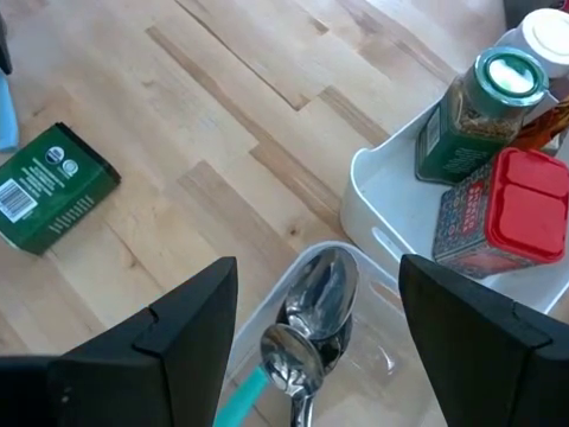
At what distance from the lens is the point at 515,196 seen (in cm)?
22.2

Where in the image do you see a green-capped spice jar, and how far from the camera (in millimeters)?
(483, 113), 226 millimeters

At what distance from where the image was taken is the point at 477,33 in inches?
14.71

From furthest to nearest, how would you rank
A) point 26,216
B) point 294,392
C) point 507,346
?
point 26,216 > point 294,392 > point 507,346

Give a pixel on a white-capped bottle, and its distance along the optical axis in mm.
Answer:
[554,37], 231 mm

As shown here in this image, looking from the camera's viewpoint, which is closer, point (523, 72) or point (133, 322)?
point (133, 322)

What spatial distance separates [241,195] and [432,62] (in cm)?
22.2

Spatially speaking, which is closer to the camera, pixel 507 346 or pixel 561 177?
pixel 507 346

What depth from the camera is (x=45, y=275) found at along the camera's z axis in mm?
276

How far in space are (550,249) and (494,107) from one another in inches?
3.41

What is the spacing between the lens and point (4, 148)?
0.986 feet

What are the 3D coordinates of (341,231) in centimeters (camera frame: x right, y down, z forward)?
(4.5, 1.4, 30.1)

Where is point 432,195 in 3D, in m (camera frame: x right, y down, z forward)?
(0.119, -0.015, 0.309)

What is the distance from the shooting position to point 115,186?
29.6 centimetres

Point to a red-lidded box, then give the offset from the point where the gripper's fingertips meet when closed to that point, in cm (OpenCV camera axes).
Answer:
(506, 220), offset (11.4, -1.4, 10.7)

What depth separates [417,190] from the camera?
0.310 m

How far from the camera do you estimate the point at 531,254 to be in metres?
0.215

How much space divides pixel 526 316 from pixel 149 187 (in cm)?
27.9

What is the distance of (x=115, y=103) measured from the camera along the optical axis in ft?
1.063

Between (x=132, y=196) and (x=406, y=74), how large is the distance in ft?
0.861
